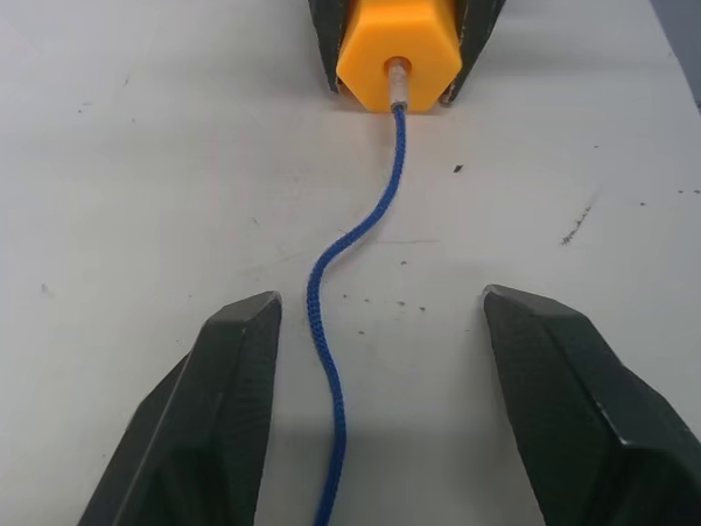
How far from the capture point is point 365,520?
0.275 feet

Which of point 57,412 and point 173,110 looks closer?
point 57,412

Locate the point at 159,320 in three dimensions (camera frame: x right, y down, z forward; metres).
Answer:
(-0.043, 0.013, 0.101)

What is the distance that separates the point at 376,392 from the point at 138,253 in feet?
0.213

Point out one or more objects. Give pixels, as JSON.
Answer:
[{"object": "lace", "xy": [344, 242]}]

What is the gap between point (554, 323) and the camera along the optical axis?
72 mm

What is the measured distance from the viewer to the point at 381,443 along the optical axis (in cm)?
9.0

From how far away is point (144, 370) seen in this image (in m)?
0.096

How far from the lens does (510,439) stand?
9.1 centimetres

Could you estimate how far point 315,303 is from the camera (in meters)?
0.103

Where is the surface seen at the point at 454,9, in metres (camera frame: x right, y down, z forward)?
(0.027, -0.065, 0.117)

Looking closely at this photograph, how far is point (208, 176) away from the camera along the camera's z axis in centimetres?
12.0

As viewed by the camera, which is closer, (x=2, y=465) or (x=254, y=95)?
(x=2, y=465)

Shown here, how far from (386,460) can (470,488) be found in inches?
0.64

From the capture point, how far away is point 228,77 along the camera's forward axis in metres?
0.136

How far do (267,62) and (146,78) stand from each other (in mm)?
37

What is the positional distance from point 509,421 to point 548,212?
0.053 m
